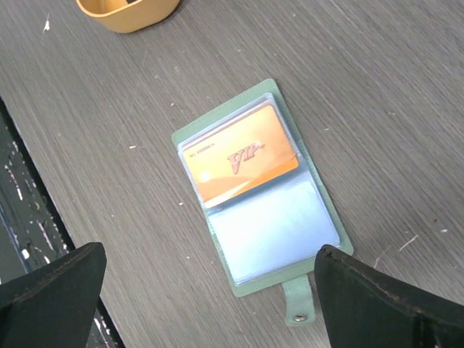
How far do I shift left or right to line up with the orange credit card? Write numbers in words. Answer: Right by one inch
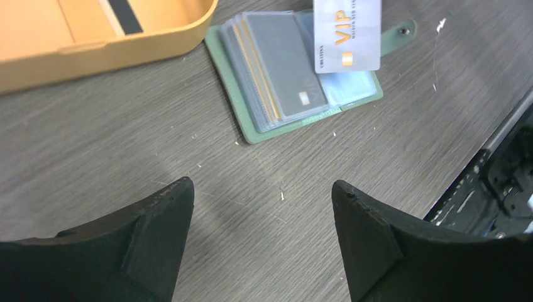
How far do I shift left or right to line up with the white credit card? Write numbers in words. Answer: Right by three inches
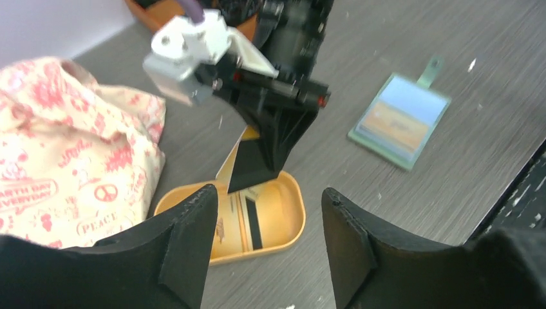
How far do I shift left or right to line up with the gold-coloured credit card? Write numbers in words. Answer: Right by seven inches
